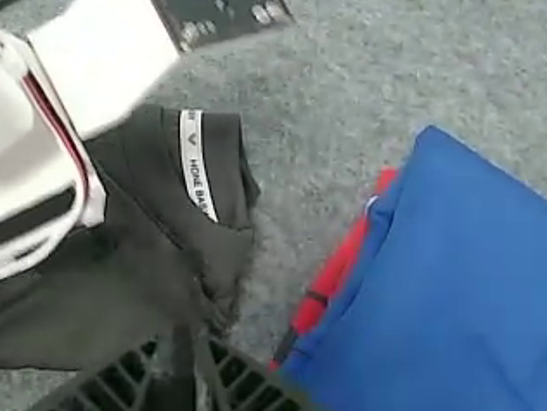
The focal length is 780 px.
(1) Is it the case that the folded blue shirt at x=489, y=344 lies farther from the camera than the point at x=64, y=193?
Solution: Yes.
(2) distance camera the point at x=310, y=66
Solution: 43.7 centimetres.
(3) I want to know how far the point at x=520, y=335 is from the camera.
Solution: 35.0 centimetres.
(4) what depth is the point at x=193, y=293 at
Solution: 35.6 centimetres.
(5) What's the 3D distance the folded blue shirt at x=489, y=344 to the point at x=64, y=193?
Solution: 21.3 centimetres.
(6) What's the camera depth reading for the point at x=269, y=71?
Solution: 42.6 centimetres.
(7) Now find how far the point at x=310, y=66 is from the point at x=385, y=281.
Solution: 15.0 centimetres.
(8) Distance between the point at x=326, y=307 and the point at x=520, y=335 please
Solution: 8.6 centimetres.
